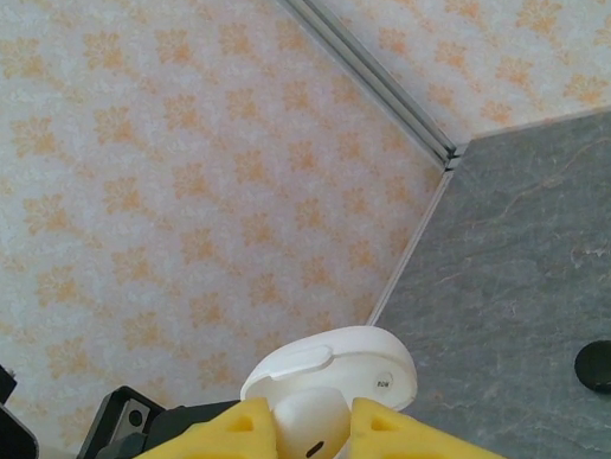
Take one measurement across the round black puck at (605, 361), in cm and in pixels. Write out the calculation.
True size ≈ 4.7 cm
Edges: (605, 340), (605, 393)
Apparent size = 393 - 340 = 53 px
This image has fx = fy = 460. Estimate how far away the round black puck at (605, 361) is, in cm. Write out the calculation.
Distance = focal length · true size / apparent size = 460 · 4.7 / 53 = 40.8 cm
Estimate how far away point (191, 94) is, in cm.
65.9
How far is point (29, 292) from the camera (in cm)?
57.3
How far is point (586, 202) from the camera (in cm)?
55.0
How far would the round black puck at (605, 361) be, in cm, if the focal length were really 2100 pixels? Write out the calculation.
Distance = focal length · true size / apparent size = 2100 · 4.7 / 53 = 186.2 cm
